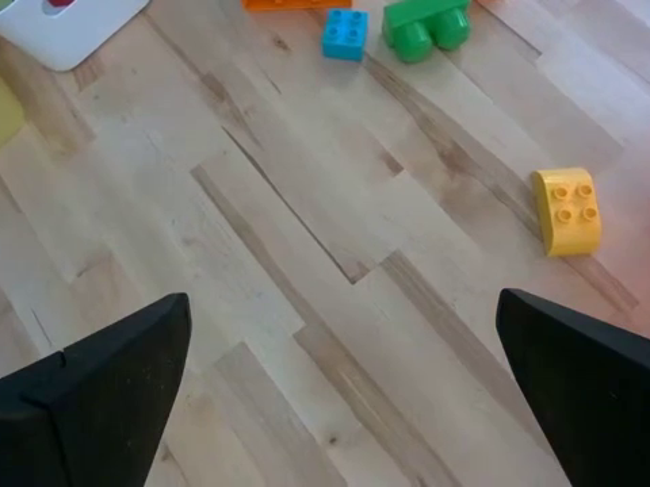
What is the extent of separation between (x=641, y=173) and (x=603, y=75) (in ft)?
0.27

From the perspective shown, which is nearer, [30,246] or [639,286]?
[639,286]

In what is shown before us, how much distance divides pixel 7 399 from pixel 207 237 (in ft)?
0.95

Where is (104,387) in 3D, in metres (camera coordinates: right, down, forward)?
(-0.035, 0.023, 0.069)

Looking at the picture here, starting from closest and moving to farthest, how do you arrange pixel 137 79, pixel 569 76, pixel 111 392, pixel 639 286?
1. pixel 111 392
2. pixel 639 286
3. pixel 569 76
4. pixel 137 79

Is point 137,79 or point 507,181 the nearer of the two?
point 507,181

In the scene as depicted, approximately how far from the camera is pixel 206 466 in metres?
0.31

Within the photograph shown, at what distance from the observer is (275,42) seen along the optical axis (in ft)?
1.22

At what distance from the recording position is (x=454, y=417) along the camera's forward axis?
29.9 centimetres

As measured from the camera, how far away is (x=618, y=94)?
1.100 feet

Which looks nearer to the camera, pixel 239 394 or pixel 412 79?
pixel 239 394

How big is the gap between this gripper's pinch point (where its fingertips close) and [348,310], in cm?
21.3

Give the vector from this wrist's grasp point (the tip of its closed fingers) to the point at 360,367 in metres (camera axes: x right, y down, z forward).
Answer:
(0.017, 0.069, 0.201)

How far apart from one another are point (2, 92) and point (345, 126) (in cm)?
28.3

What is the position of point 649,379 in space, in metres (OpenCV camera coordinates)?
(0.048, 0.020, 0.067)

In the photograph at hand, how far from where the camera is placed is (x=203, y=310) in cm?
32.9

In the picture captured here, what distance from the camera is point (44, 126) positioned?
0.38m

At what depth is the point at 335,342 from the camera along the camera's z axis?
31.6 centimetres

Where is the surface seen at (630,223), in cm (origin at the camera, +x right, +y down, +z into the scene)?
(21.6, -1.4, 31.5)

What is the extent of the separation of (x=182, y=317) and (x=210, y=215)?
25.5 centimetres

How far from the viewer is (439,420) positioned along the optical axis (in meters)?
0.30

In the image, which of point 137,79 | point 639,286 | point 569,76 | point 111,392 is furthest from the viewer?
point 137,79

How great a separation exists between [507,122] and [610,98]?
0.08m

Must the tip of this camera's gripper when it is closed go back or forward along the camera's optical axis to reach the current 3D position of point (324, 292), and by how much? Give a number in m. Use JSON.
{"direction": "forward", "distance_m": 0.214}

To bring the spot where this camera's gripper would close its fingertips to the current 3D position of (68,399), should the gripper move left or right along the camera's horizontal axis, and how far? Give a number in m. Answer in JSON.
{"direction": "left", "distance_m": 0.043}

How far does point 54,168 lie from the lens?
1.202 ft

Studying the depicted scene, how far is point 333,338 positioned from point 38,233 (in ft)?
0.84
